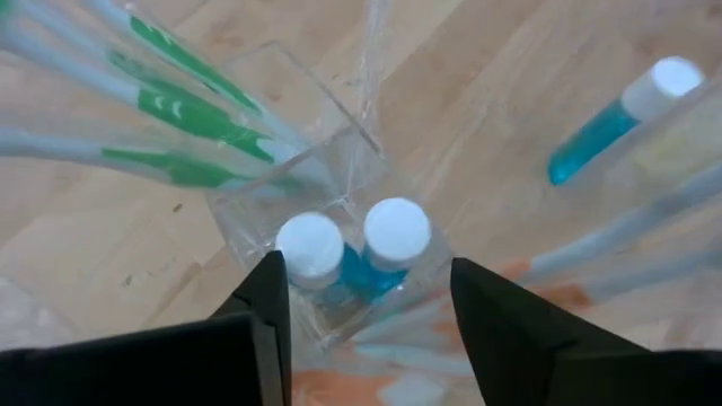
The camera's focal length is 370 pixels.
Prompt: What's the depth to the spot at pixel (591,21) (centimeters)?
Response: About 29.1 centimeters.

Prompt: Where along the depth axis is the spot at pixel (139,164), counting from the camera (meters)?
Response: About 0.228 meters.

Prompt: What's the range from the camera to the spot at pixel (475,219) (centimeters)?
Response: About 23.2 centimeters.

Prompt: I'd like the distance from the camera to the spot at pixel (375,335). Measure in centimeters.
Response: About 20.5 centimeters.

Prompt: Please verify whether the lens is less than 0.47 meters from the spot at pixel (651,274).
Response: Yep.

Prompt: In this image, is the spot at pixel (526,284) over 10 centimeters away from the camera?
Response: Yep.

